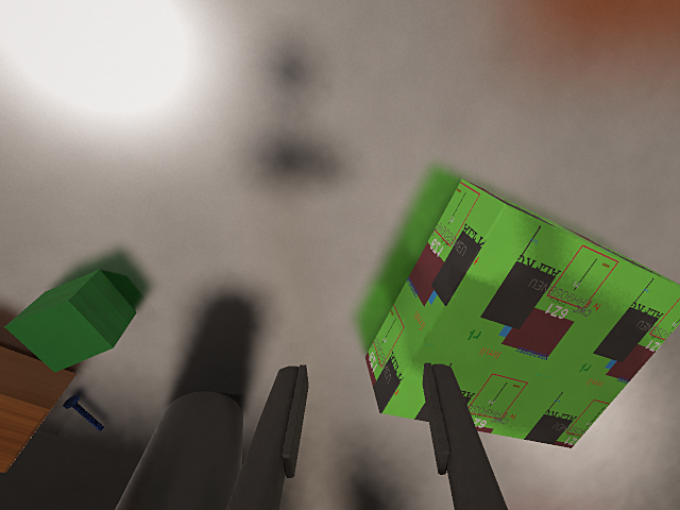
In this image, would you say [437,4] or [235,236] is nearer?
[437,4]

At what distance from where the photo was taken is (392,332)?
20.4cm

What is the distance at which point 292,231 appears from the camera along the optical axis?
0.19m

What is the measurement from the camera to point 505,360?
7.24 inches

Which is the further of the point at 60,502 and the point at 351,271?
the point at 60,502

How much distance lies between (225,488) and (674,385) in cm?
35.0

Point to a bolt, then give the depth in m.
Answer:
(82,411), 0.215 m

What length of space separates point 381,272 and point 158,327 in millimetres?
122

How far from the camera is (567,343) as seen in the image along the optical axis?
18.4 centimetres

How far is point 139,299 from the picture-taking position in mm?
195

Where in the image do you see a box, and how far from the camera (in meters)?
(522, 322), 0.174 meters

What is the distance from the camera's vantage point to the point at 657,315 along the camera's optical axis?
0.18 metres

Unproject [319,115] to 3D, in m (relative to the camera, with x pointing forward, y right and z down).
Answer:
(0.166, -0.009, -0.063)

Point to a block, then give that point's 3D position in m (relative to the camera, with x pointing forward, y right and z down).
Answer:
(73, 321), at (0.165, -0.111, 0.028)

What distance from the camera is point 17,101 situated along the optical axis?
15.3 centimetres

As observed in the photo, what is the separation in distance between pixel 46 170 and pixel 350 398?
200 millimetres

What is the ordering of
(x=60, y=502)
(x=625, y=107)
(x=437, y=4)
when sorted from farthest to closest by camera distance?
(x=60, y=502), (x=625, y=107), (x=437, y=4)

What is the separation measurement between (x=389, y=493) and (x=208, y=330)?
0.21 meters

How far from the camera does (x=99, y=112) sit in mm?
157

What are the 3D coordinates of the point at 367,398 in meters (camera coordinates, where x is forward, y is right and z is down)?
(0.245, 0.019, 0.096)
